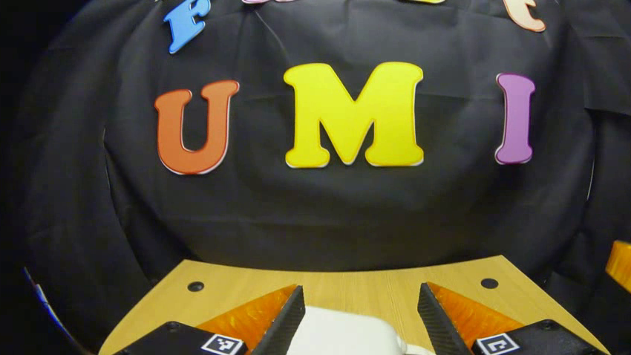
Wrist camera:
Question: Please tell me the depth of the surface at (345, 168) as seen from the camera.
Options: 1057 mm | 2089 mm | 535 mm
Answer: 535 mm

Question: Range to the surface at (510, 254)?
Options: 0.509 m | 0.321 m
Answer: 0.509 m

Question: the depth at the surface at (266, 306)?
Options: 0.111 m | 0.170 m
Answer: 0.111 m

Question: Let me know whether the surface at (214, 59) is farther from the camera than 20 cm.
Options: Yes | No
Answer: Yes

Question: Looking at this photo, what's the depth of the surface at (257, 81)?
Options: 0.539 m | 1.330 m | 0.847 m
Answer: 0.539 m

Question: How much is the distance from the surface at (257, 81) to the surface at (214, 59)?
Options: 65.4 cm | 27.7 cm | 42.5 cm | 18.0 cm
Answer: 18.0 cm

